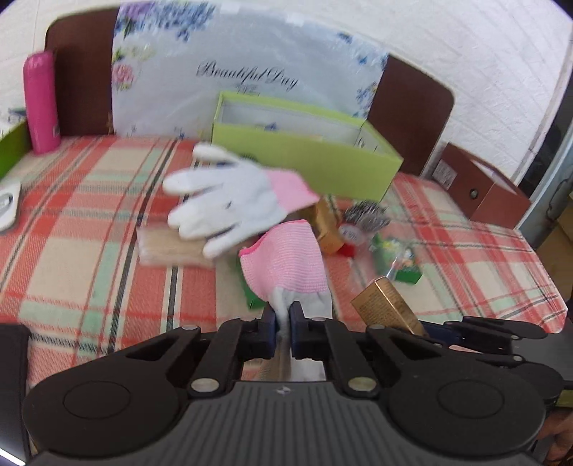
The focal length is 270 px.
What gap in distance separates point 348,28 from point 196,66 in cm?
28.1

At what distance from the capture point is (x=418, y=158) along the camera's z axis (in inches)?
22.01

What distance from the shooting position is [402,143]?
1.722ft

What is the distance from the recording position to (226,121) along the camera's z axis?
0.436m

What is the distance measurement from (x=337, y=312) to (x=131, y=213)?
0.257 meters

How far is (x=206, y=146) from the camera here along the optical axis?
0.268 metres

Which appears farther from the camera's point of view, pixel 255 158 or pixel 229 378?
pixel 255 158

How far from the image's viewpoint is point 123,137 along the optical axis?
400 millimetres

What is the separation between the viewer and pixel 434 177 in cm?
60.4

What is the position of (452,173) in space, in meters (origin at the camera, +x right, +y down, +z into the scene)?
(0.417, -0.170, 0.545)

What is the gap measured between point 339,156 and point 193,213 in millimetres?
212

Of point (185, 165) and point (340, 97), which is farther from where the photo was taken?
point (340, 97)

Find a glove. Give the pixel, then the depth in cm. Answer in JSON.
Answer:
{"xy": [287, 265], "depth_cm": 16.0}

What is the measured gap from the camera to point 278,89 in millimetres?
413

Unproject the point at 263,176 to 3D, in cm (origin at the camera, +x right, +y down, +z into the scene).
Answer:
(-2.1, -7.3, 28.9)

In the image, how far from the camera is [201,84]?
381 mm

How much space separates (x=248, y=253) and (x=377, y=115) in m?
0.451
